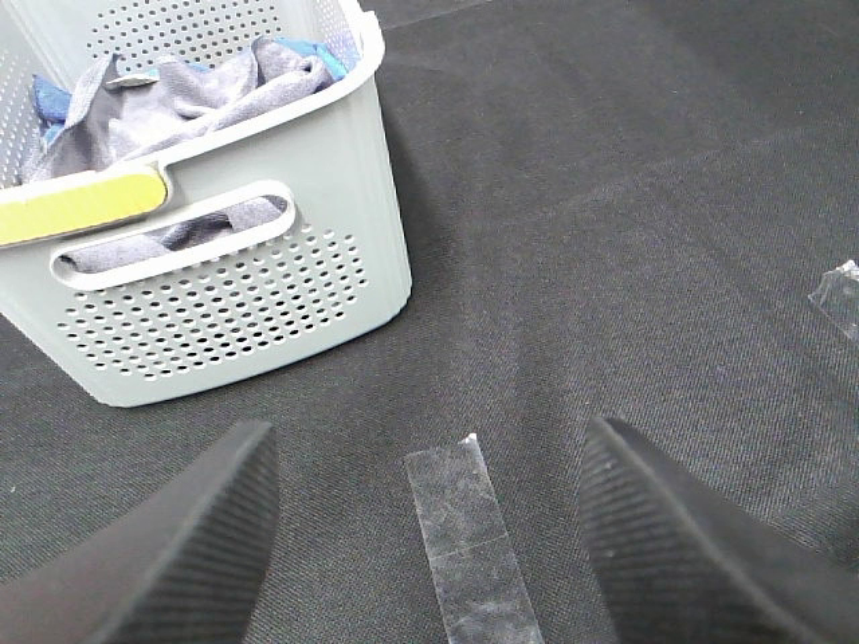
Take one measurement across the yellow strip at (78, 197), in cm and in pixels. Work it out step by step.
Physical size ≈ 2.4 cm
Edges: (74, 174), (85, 226)
Apparent size = √((85 − 74)² + (226 − 174)²) = 53 px
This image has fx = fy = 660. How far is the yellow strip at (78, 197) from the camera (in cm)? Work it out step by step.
Depth = focal length × physical size / apparent size = 660 × 2.4 / 53 = 29.9 cm
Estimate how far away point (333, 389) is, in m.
0.428
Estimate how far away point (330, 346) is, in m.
0.442
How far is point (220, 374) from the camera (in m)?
0.426
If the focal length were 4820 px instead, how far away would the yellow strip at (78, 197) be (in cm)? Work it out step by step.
Depth = focal length × physical size / apparent size = 4820 × 2.4 / 53 = 218.3 cm
